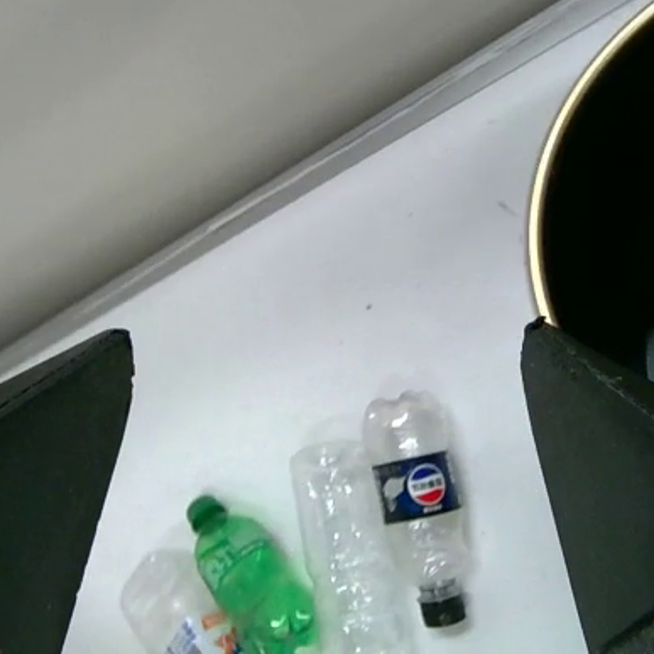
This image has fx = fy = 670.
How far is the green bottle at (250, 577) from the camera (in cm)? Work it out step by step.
Actual size ~ 5.9 cm
Endpoints: (216, 597), (284, 558)
Size in the image = sqrt((284 - 216)**2 + (597 - 558)**2) = 78 px
Depth = focal length * actual size / size in the image = 670 * 5.9 / 78 = 50.7 cm
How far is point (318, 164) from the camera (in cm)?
67.8
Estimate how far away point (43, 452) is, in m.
0.10
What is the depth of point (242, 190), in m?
0.75
